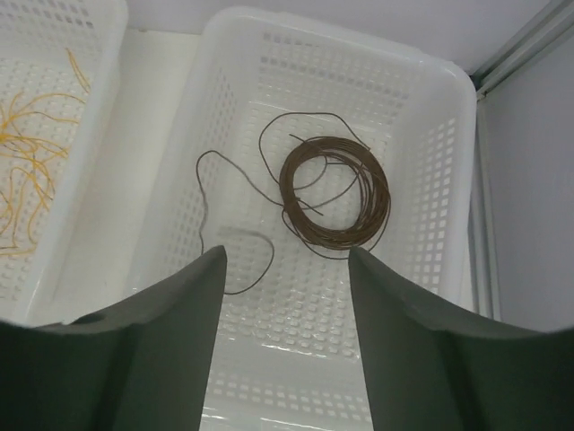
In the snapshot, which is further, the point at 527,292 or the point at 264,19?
the point at 527,292

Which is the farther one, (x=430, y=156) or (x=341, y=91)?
(x=341, y=91)

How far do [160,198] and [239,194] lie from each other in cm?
11.7

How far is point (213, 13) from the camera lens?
39.0cm

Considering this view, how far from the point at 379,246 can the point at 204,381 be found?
12.19 inches

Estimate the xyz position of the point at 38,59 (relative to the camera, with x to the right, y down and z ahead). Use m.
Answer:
(-0.280, -0.179, 0.388)

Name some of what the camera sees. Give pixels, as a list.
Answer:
- loose thin strand (204,215)
- wound brown wire ring (334,190)

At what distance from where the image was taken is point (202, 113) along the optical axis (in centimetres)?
31.9

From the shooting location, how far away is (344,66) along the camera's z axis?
36.0cm

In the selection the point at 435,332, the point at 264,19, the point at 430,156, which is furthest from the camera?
the point at 430,156

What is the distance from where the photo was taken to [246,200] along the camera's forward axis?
39.0 cm

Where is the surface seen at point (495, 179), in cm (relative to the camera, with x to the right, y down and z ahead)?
(28.0, -5.5, 46.9)

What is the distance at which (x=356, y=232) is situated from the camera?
1.272 feet

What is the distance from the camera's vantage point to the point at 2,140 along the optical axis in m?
0.366

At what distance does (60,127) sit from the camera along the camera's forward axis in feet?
1.236

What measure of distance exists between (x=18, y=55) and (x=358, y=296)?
1.524ft

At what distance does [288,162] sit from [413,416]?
33.5cm

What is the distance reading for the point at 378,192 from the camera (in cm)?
40.2
